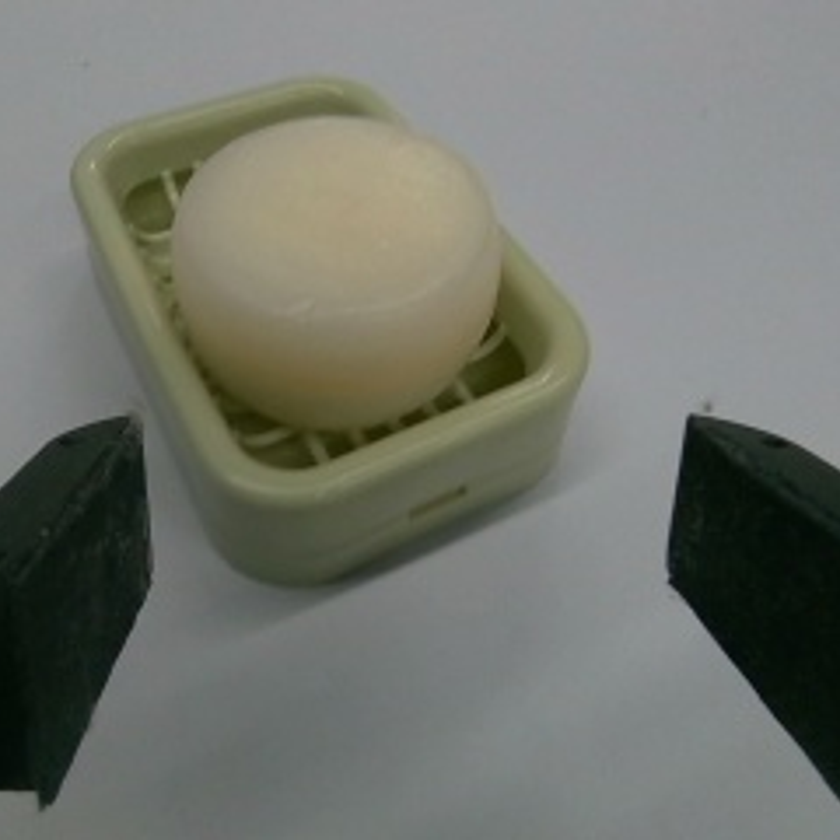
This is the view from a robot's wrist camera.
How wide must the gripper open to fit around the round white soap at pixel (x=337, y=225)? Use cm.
around 6.2 centimeters

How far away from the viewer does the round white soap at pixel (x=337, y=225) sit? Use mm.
around 143 millimeters

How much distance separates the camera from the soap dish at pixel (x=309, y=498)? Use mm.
around 136 millimeters

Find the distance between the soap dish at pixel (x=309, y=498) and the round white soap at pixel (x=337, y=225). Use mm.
around 51 millimeters

